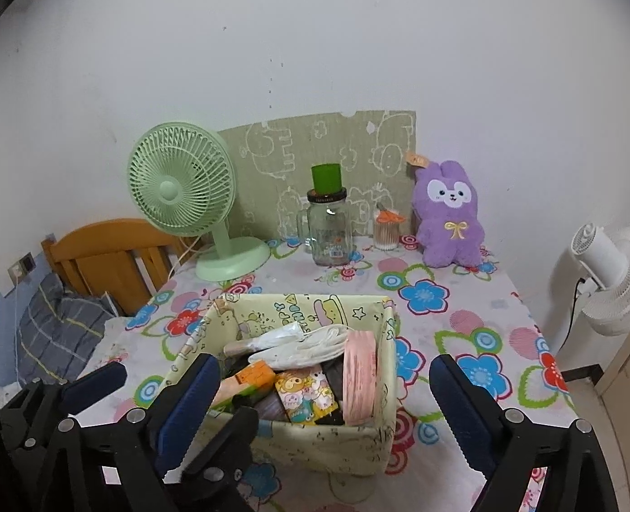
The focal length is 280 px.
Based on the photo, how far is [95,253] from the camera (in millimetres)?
794

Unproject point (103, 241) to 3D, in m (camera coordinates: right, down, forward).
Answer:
(-0.733, -0.069, 0.760)

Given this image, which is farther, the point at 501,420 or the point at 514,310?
the point at 514,310

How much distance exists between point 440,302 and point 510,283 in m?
0.163

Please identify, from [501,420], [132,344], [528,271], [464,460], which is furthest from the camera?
[528,271]

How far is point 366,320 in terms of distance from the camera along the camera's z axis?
288mm

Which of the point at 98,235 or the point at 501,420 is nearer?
the point at 501,420

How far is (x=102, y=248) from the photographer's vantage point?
77.8cm

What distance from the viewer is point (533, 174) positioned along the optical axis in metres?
0.494

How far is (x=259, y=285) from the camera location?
1.681ft

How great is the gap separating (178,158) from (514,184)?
69.6 centimetres

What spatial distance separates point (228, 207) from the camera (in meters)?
0.468

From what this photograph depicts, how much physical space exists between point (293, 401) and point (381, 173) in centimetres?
49.8

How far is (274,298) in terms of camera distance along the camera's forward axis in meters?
0.300

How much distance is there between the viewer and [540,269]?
1.947 feet

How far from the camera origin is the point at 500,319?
1.126 ft

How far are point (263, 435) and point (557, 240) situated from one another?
31.96 inches

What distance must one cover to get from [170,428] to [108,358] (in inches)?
17.63

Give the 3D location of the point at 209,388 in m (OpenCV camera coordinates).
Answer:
(-0.043, 0.052, 0.097)

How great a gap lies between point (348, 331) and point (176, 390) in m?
0.205

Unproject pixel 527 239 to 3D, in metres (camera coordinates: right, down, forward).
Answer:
(0.547, -0.058, 0.568)

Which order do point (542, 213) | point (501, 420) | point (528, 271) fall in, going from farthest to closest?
point (528, 271)
point (542, 213)
point (501, 420)

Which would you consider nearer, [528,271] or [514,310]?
[514,310]
